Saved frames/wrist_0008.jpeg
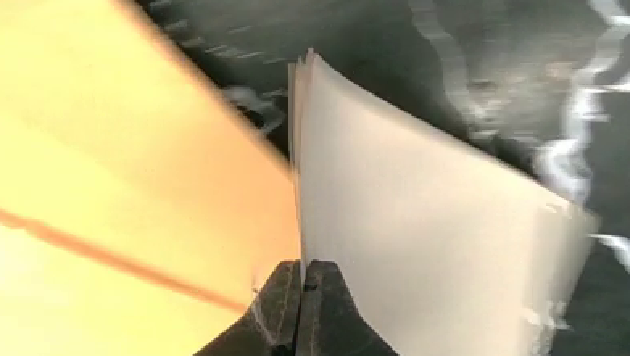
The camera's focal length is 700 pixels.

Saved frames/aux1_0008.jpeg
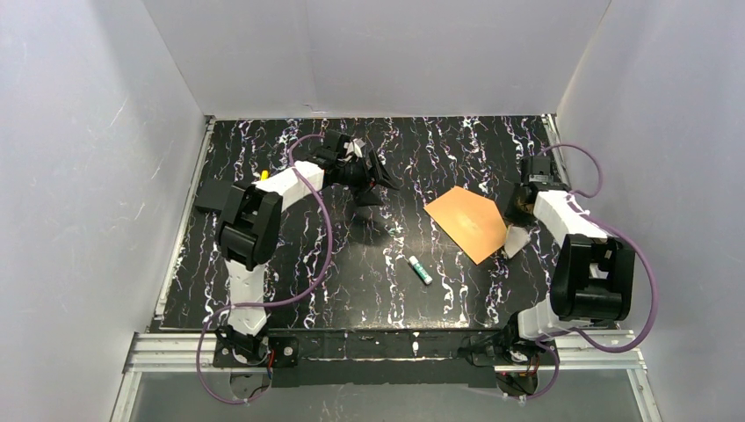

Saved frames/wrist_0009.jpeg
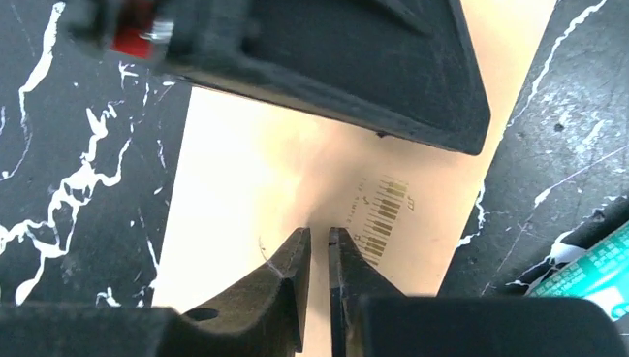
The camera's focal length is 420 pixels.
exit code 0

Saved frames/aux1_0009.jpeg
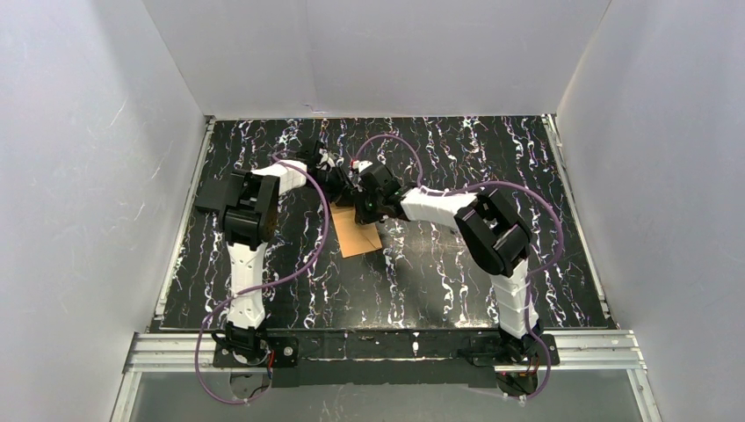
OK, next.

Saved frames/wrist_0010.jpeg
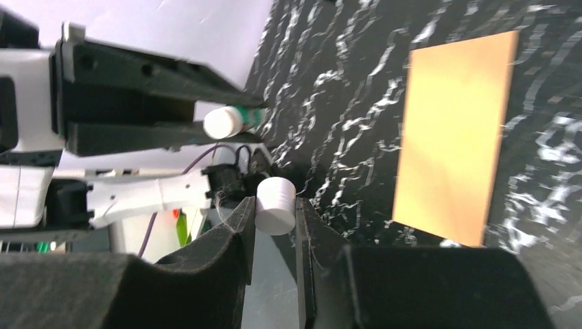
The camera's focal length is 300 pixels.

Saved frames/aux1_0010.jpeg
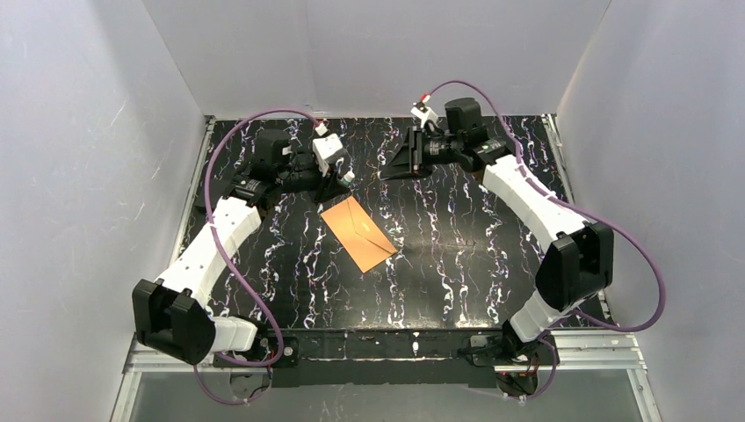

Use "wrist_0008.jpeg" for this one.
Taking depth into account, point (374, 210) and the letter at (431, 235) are 0.017 m apart.
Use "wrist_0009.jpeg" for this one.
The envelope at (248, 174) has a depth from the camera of 0.160 m.
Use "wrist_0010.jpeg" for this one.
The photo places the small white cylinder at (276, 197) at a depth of 0.137 m.
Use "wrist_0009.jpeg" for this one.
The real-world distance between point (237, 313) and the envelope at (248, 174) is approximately 0.091 m.
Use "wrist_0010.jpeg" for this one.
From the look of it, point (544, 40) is 0.266 m from the camera.
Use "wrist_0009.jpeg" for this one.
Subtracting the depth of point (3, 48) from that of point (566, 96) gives -0.074 m.
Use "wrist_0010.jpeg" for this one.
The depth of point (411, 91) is 0.373 m.
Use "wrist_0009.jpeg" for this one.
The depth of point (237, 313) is 0.074 m.
